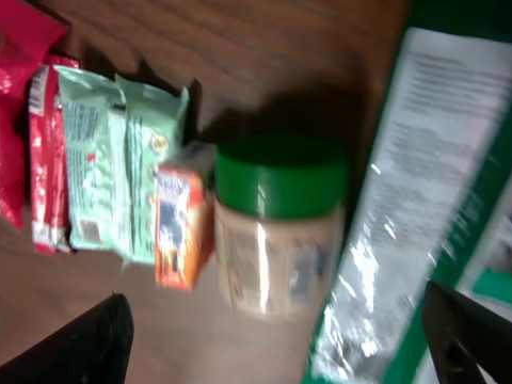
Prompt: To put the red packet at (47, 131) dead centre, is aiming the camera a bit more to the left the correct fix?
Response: Yes.

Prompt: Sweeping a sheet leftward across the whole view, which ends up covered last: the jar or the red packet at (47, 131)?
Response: The red packet.

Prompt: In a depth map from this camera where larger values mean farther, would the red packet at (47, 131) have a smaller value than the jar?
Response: No.

